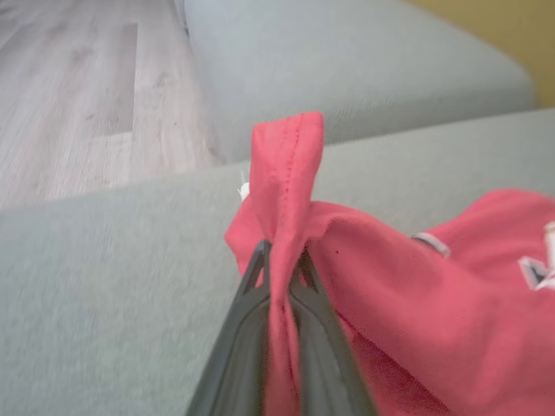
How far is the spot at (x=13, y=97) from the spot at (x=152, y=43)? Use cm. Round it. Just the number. 70
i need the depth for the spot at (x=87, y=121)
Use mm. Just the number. 1071
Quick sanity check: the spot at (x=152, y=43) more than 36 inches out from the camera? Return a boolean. true
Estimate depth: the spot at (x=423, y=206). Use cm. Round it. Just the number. 24
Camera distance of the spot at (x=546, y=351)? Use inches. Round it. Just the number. 5
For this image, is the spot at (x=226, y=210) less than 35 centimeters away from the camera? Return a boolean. true
